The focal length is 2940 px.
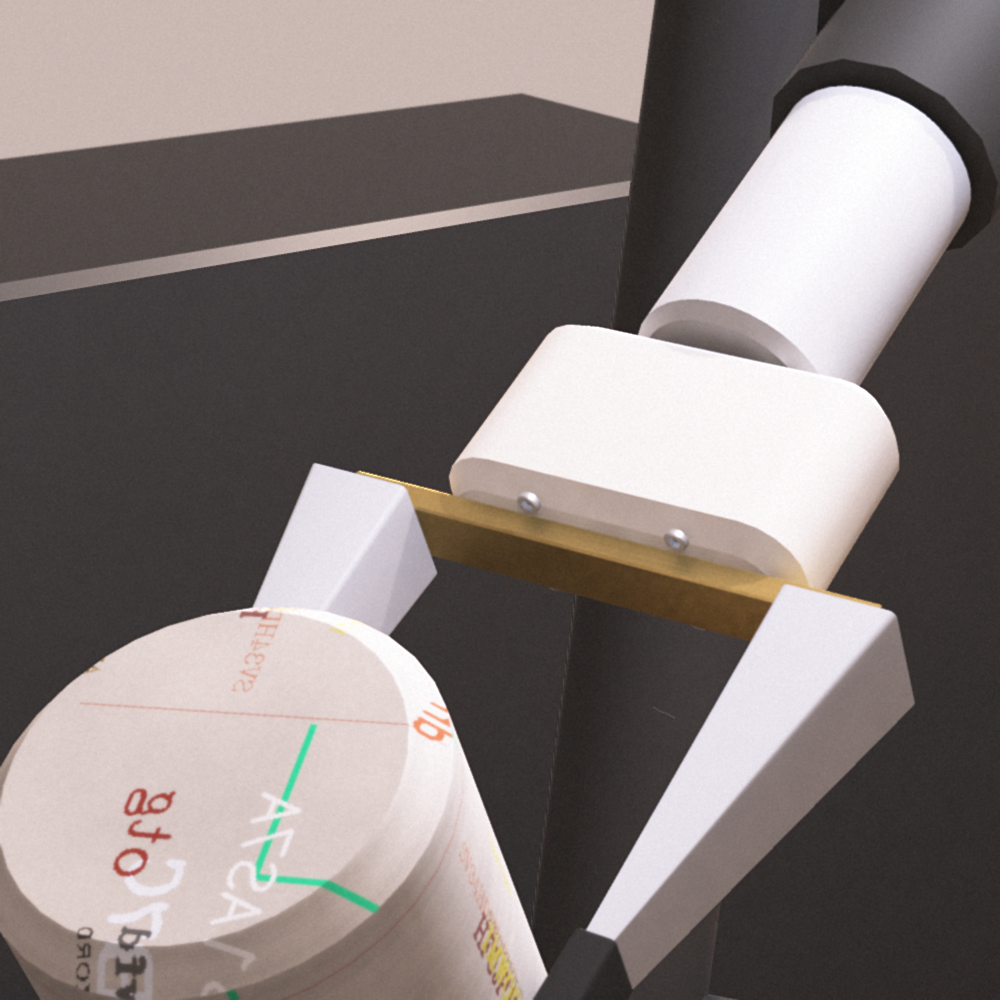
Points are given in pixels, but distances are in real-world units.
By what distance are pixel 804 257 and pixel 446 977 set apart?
19.5 centimetres

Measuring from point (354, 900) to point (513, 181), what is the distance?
581.7 centimetres

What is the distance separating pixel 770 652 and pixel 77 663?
62.6 cm

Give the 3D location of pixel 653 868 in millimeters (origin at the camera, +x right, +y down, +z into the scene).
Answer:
(27, 66, 523)

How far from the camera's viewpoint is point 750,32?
84.3cm

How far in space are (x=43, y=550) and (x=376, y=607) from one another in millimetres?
526

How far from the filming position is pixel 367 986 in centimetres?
46.9

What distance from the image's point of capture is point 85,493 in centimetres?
111.3

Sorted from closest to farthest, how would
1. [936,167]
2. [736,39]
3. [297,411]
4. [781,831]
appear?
1. [781,831]
2. [936,167]
3. [736,39]
4. [297,411]

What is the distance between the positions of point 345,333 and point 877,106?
1.882ft

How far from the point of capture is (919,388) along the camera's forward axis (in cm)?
150.8

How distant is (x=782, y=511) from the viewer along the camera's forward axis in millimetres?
570

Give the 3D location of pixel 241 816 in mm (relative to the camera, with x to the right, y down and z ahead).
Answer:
(-42, 51, 474)

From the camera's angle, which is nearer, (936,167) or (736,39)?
(936,167)

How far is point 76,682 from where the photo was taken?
504 mm

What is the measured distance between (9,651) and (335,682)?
25.11 inches

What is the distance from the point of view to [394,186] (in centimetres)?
610.3

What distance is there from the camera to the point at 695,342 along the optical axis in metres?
0.611

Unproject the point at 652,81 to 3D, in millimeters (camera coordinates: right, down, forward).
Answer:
(45, -123, 862)

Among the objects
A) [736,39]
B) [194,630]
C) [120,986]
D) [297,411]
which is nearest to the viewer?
[120,986]

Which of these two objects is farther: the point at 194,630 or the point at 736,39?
the point at 736,39

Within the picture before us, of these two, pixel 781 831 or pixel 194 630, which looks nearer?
pixel 194 630

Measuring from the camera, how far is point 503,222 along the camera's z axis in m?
1.242
